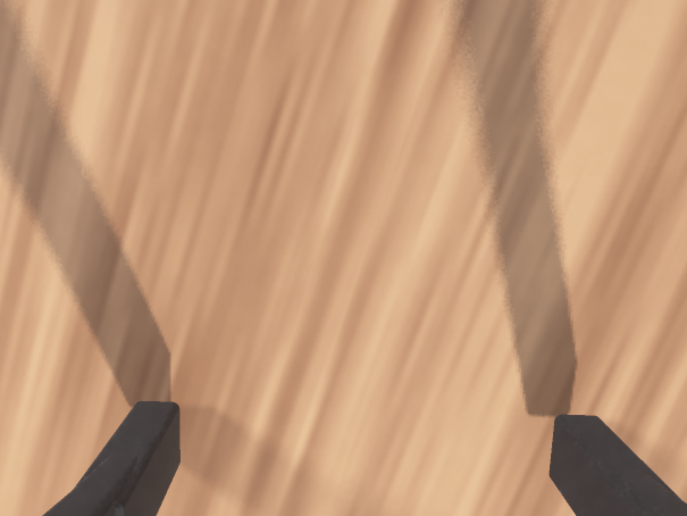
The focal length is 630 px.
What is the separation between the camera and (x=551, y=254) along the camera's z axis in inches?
5.09

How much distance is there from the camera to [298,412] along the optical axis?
0.135 meters

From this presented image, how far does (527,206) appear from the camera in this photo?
127 mm

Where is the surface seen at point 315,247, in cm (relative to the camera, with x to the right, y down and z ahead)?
(-0.6, -0.2, 12.7)

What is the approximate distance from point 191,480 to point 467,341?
0.221 feet

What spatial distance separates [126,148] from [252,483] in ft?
0.250

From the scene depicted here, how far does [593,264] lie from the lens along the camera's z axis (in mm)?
130

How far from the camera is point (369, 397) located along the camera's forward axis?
0.442ft

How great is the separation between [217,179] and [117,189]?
0.065 ft

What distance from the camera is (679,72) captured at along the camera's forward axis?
0.402 ft

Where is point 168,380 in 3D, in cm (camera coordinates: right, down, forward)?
(-3.7, 2.6, 13.2)

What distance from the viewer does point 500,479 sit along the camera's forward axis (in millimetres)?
140

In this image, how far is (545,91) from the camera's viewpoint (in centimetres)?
12.2

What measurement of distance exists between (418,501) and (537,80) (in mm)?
92

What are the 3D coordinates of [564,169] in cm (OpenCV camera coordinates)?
(4.3, -1.7, 12.6)

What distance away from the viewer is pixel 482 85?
0.399ft

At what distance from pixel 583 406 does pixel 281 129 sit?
0.086 metres
